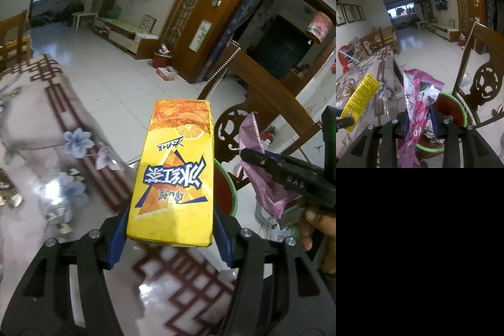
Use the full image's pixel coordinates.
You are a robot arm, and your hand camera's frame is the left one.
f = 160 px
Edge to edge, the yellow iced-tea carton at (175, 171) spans 5 cm.
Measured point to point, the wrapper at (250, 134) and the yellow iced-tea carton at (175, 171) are 15 cm apart.
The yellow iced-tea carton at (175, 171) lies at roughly 11 cm from the camera.
